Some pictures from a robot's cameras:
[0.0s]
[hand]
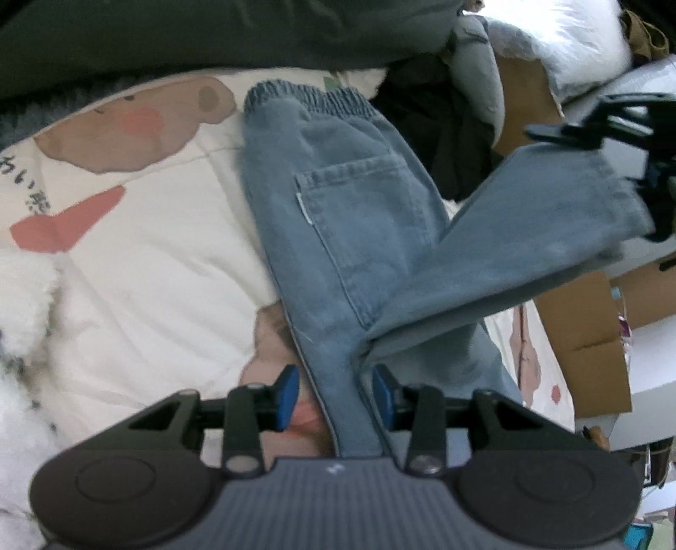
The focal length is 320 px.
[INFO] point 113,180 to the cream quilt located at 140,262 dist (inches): 2.7
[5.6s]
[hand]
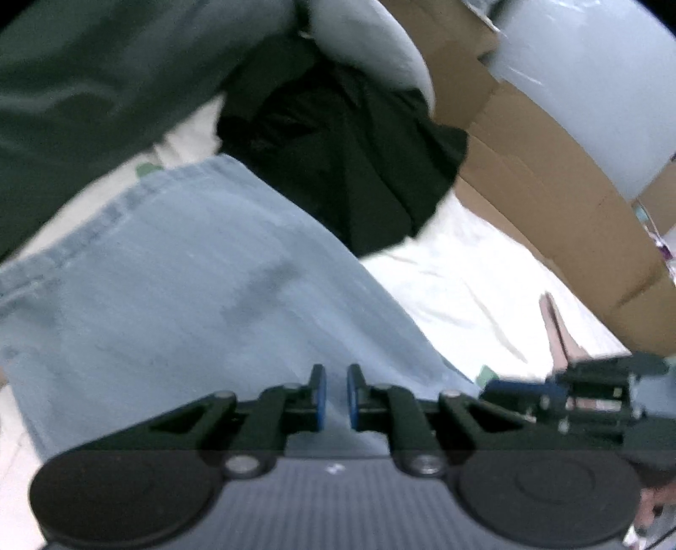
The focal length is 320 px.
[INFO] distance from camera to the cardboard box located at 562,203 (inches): 17.4
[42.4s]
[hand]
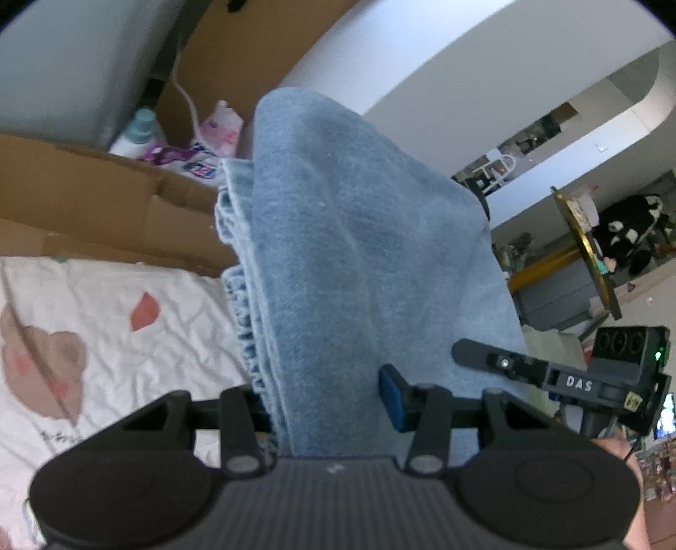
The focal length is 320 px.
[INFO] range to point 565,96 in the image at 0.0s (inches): 17.5
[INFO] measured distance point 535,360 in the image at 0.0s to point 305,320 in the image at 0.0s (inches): 20.9
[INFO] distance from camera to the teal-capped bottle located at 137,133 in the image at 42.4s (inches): 15.0
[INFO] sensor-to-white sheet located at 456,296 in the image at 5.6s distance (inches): 11.1
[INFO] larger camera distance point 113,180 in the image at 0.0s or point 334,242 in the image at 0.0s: point 334,242 in the image at 0.0s
